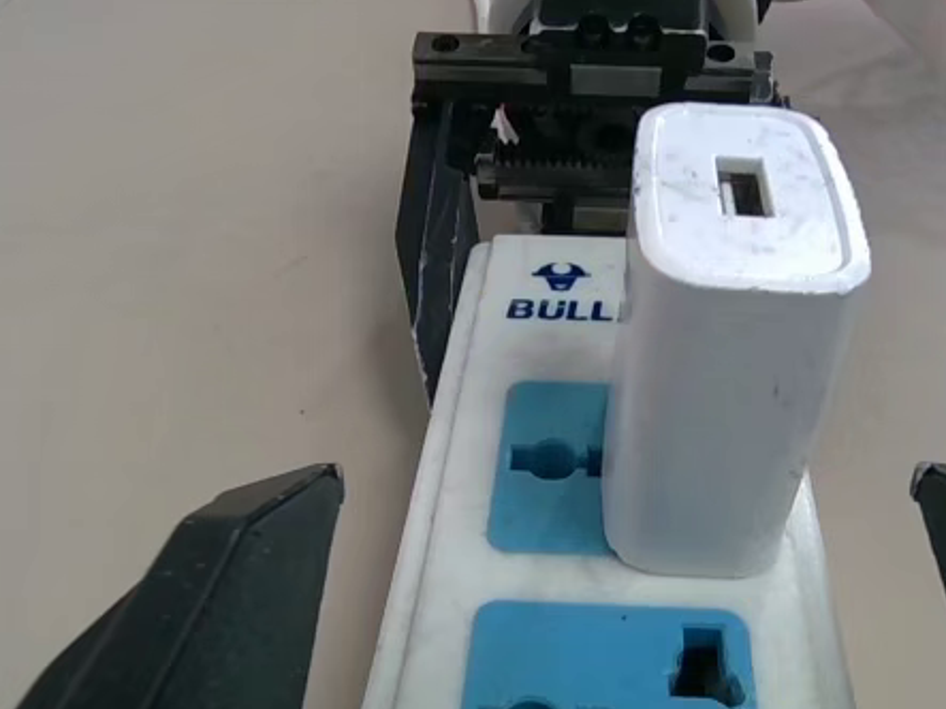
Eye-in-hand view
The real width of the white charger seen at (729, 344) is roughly 23 millimeters.
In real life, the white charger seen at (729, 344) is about 60 millimeters long.
